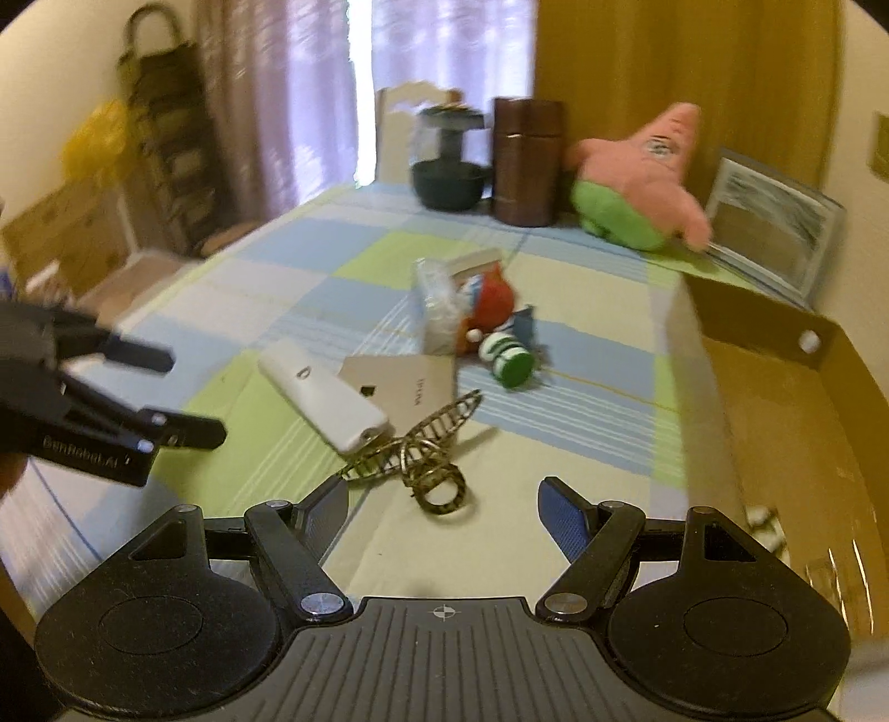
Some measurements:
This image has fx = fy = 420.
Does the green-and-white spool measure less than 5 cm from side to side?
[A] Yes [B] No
[A] Yes
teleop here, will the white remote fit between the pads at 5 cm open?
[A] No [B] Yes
[B] Yes
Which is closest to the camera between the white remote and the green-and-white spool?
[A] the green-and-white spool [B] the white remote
[B] the white remote
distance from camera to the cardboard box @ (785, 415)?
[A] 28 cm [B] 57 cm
[A] 28 cm
